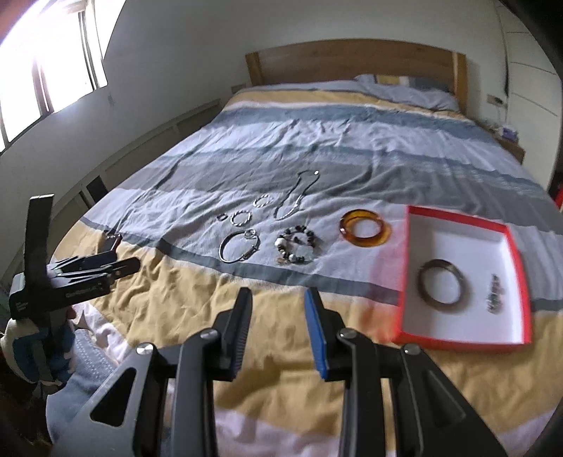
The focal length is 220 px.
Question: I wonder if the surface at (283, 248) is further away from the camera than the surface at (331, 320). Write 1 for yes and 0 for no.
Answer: 1

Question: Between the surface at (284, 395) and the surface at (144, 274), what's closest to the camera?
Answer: The surface at (284, 395) is closest.

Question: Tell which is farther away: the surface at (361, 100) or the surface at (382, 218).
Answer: I'd go with the surface at (361, 100).

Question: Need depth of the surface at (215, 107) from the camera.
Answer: About 186.8 cm from the camera.

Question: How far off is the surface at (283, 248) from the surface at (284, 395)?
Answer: Estimated: 20.6 cm.

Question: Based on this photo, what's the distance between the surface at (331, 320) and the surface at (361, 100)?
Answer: Best guess: 137.4 cm.

